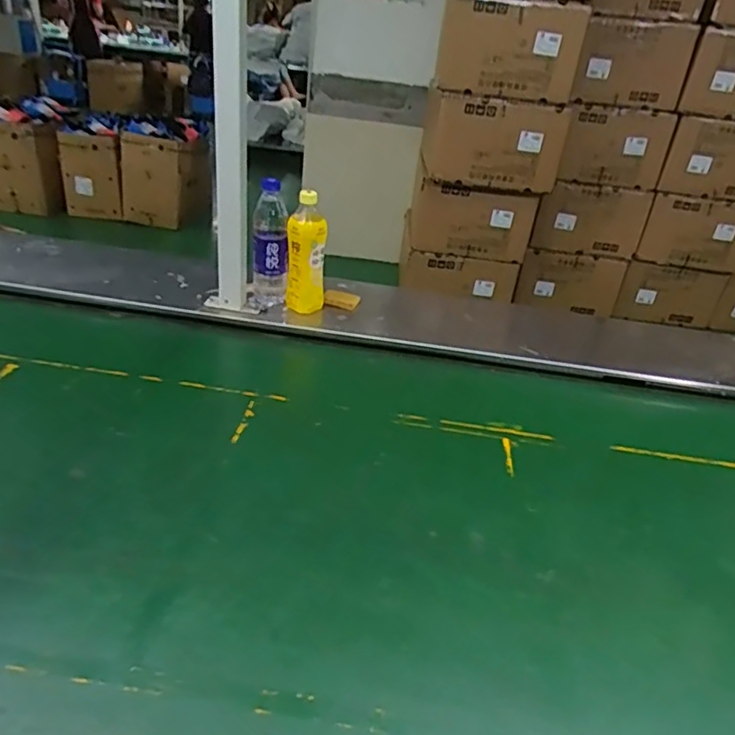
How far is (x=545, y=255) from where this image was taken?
2.716 metres

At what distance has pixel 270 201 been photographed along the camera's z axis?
100.1cm

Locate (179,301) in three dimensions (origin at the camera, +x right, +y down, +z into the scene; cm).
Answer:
(-34.1, -12.0, 106.2)

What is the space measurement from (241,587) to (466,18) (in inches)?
81.89

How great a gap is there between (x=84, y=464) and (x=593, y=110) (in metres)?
2.433

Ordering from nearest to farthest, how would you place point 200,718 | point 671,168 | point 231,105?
point 200,718 → point 231,105 → point 671,168

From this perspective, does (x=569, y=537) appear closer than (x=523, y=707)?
No

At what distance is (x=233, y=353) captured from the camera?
1.073m

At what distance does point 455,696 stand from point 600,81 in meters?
2.502

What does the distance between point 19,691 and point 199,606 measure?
0.153 metres

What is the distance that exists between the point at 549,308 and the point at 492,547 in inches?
92.36

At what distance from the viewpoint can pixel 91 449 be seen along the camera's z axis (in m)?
0.763

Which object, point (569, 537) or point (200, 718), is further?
point (569, 537)

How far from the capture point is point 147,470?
70.9 centimetres

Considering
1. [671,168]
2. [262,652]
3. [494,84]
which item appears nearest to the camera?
[262,652]

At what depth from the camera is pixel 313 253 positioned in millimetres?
1017

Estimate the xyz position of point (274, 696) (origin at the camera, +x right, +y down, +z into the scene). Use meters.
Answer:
(-0.079, 0.281, 0.500)

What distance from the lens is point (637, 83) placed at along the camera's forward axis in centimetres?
237.1

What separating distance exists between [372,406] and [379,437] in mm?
70

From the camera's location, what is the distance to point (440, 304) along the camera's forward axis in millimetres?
1705

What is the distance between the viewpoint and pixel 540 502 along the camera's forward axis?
742 mm

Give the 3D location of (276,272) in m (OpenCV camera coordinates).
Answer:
(-0.165, -0.173, 1.060)
